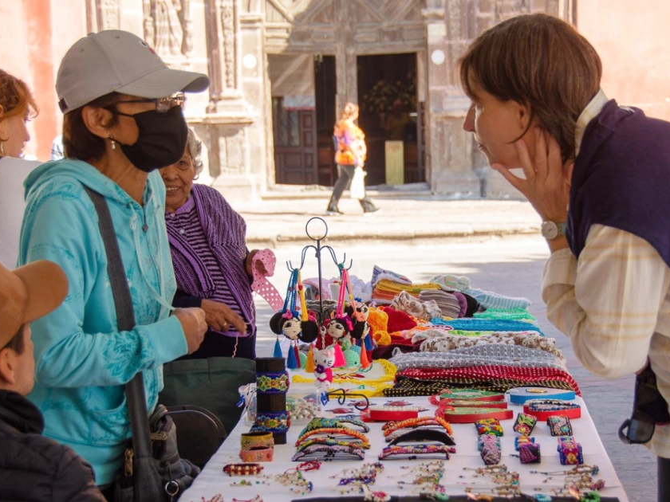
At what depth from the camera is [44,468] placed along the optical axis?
75.2 inches

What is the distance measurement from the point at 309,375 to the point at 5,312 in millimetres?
1968

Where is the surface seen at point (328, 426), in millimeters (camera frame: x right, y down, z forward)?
(-20, 525, 2977)

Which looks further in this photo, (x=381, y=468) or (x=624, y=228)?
(x=381, y=468)

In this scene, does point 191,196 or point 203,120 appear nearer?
point 191,196

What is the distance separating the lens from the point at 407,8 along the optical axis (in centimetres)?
1880

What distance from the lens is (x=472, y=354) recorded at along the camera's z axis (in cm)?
399

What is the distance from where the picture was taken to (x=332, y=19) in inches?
755

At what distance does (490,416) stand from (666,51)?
1512 centimetres

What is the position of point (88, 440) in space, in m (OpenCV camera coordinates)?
(-0.61, 0.47, 2.52)

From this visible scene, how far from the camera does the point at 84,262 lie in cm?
244

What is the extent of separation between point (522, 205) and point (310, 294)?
11864 mm

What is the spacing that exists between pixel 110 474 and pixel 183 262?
156 cm

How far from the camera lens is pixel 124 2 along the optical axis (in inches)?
691

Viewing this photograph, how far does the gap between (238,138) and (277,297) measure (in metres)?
14.1

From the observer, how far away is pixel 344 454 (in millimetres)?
2802

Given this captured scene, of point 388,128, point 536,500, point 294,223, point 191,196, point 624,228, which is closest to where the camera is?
point 624,228

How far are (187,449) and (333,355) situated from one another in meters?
0.74

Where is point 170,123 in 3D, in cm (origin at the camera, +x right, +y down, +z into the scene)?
(-44, -34, 267)

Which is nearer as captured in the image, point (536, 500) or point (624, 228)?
point (624, 228)

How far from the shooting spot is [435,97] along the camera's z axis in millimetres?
18097

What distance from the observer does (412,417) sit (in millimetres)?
3128

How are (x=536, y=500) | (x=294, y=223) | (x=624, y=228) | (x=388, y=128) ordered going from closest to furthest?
(x=624, y=228) → (x=536, y=500) → (x=294, y=223) → (x=388, y=128)
